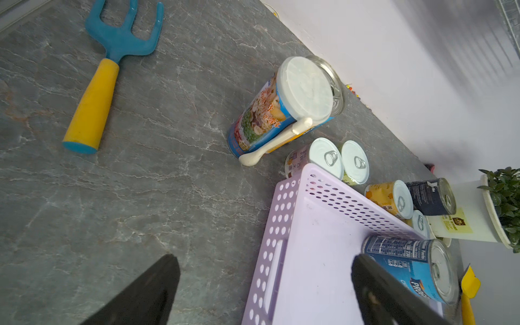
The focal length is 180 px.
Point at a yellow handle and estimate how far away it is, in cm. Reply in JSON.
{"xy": [82, 139], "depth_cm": 17.2}
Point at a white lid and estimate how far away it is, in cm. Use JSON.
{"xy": [302, 83], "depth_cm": 16.9}
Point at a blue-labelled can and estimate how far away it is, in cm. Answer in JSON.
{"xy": [416, 261], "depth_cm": 28.2}
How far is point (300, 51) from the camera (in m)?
0.43
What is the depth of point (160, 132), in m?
0.23
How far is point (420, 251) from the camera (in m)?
0.28
